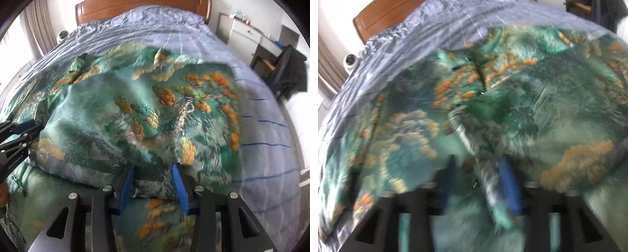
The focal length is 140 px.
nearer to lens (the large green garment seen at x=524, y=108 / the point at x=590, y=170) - the point at x=590, y=170
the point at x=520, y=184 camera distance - 8.5 centimeters
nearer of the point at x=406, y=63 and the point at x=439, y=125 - the point at x=439, y=125
